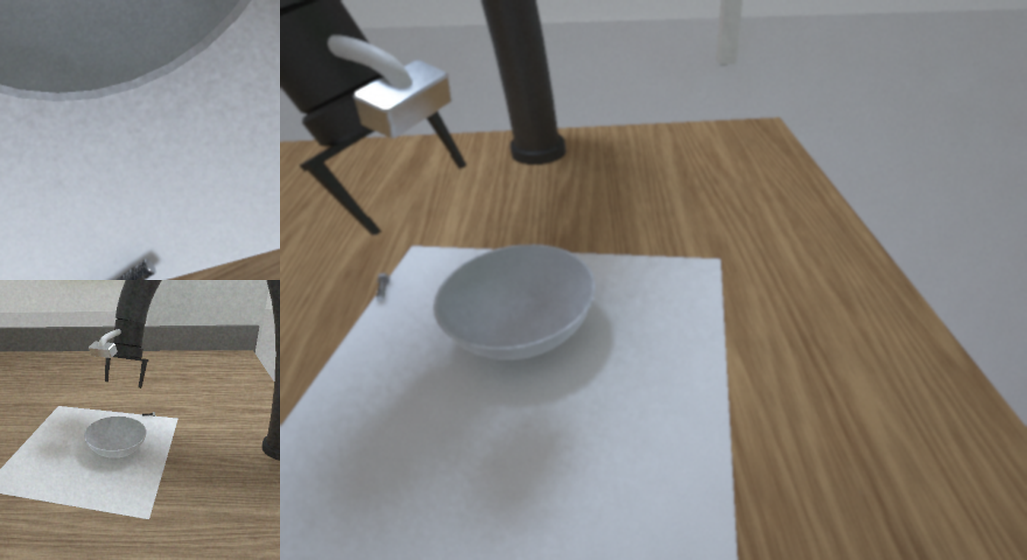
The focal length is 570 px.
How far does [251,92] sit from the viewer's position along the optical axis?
0.240m

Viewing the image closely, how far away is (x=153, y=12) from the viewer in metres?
0.210

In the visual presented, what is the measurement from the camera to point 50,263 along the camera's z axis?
0.270m

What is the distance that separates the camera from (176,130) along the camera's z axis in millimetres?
246

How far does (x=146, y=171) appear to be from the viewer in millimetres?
253

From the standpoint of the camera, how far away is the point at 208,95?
241 millimetres

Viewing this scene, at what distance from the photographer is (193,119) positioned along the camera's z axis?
0.802 feet
